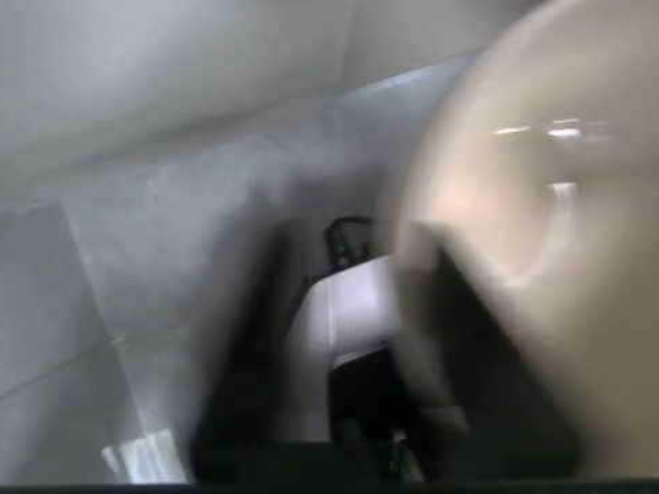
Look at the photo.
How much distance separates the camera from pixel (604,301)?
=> 5.9 inches.
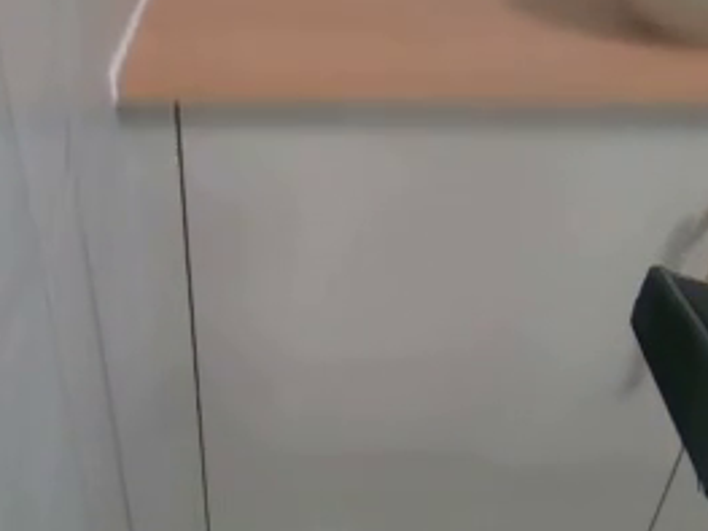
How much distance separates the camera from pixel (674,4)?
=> 21.3 inches.
